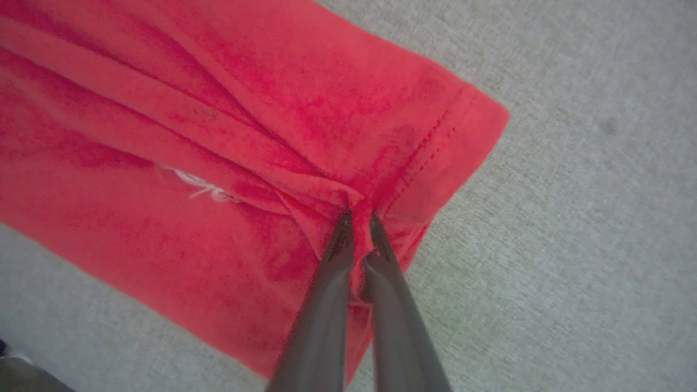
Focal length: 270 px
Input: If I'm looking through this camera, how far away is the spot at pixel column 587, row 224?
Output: I'd say 108 millimetres.
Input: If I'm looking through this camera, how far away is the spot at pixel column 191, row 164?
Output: I'd say 98 millimetres.
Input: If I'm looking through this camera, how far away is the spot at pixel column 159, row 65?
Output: I'd say 98 millimetres.
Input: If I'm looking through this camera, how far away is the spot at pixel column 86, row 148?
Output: I'd say 99 millimetres.
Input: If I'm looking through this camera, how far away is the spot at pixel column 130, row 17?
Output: I'd say 96 millimetres.
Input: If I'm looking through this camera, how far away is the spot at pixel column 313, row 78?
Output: I'd say 97 millimetres.
